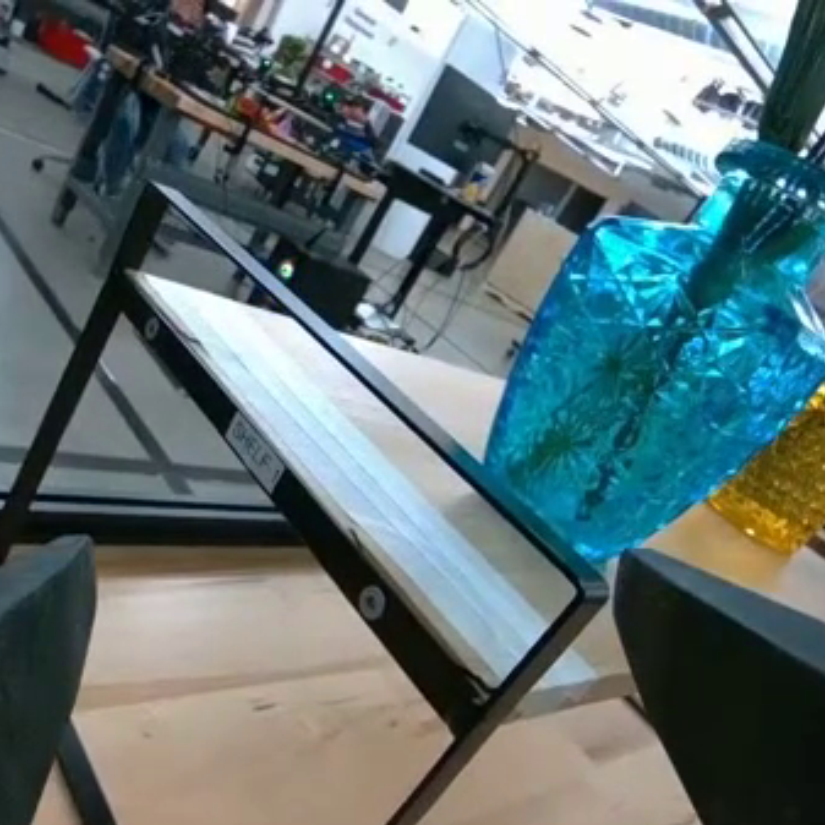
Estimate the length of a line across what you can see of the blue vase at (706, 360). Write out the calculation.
Real size ≈ 8.0 cm
Edges: (573, 250), (784, 425)
Size in pixels = √((784 − 573)² + (425 − 250)²) = 274 px
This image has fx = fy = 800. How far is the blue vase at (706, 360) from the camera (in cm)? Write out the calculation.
Depth = focal length × real size ÷ size in pixels = 800 × 8.0 ÷ 274 = 23.4 cm
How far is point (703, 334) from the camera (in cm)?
21.6
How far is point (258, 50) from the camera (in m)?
3.609
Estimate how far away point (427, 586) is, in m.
0.186
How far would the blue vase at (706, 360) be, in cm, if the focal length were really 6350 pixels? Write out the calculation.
Depth = focal length × real size ÷ size in pixels = 6350 × 8.0 ÷ 274 = 185.4 cm
